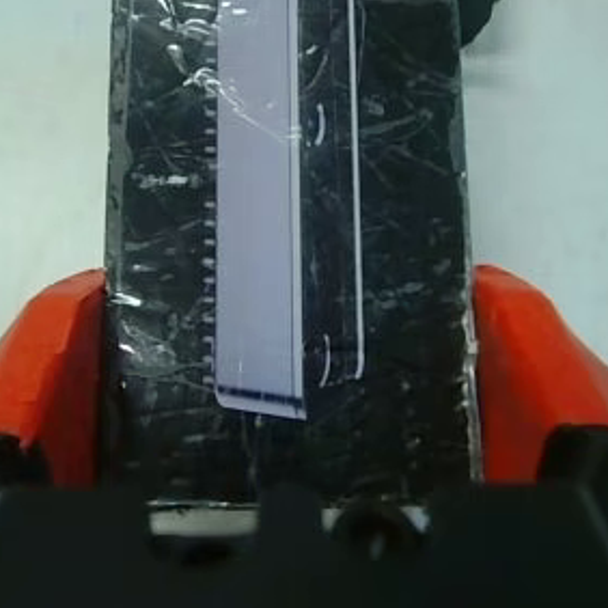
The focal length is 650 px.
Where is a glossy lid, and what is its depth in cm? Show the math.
Pixel: (285, 123)
Opposite edges: (111, 157), (462, 152)
Size in the image = sqrt((462 - 111)^2 + (157 - 152)^2) = 351 px
Real size ≈ 6.4 cm
Depth = focal length * real size / size in the image = 650 * 6.4 / 351 = 11.9 cm
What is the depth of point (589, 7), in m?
0.221
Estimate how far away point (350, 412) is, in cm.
10.8
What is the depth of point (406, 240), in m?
0.114
